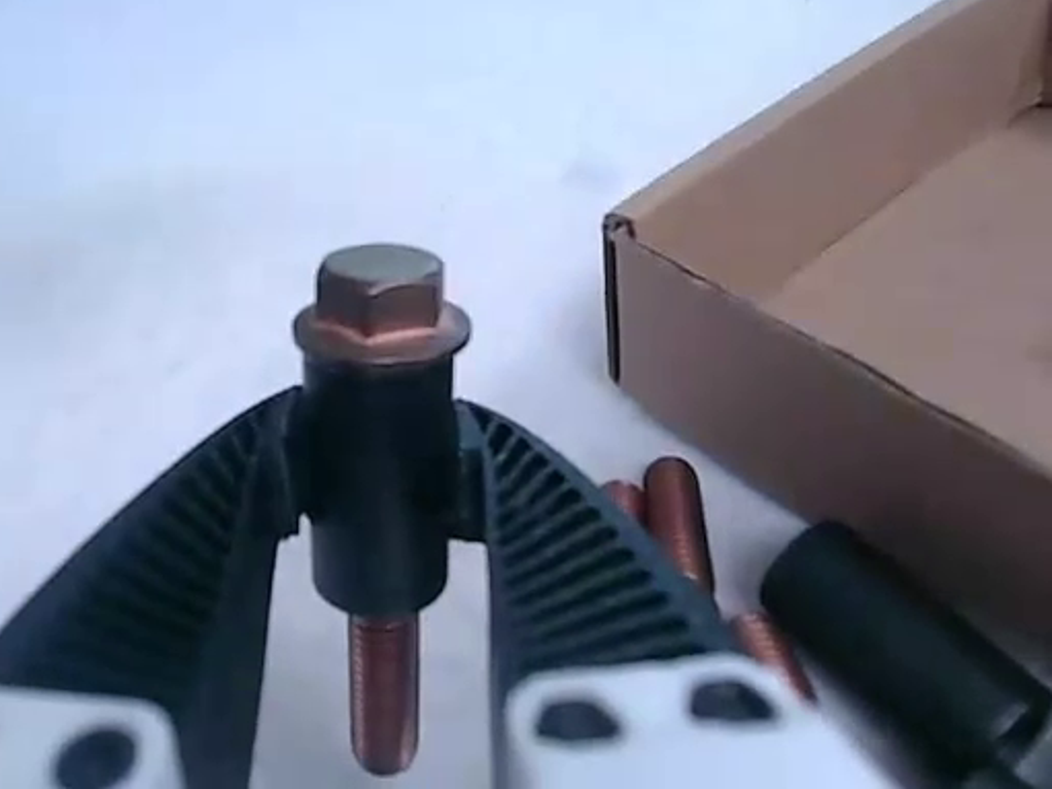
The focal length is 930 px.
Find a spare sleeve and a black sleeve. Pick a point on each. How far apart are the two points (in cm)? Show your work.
Spare sleeve: at (869, 623), depth ≈ 16.3 cm
Black sleeve: at (375, 499), depth ≈ 12.4 cm
Offset across the image ≈ 9.0 cm
Depth offset = 16.3 - 12.4 = 3.9 cm
Straight-line distance = sqrt(offset across the image^2 + depth offset^2) = sqrt(9.0^2 + 3.9^2) = 9.8 cm
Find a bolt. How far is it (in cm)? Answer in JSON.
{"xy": [379, 305], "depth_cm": 11.8}
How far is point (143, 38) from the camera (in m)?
0.489
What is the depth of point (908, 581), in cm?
17.0
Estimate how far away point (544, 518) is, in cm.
10.7
